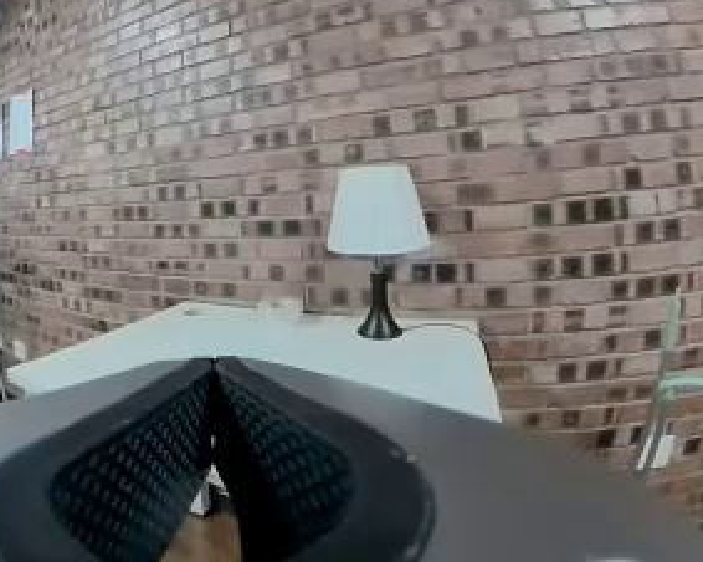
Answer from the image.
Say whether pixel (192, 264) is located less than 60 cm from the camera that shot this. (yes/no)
no

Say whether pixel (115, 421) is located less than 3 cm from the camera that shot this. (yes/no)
no

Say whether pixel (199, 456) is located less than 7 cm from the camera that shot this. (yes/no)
no

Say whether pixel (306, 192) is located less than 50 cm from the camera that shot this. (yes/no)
no

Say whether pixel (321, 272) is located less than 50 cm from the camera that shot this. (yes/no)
no

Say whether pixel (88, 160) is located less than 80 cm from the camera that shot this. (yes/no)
no

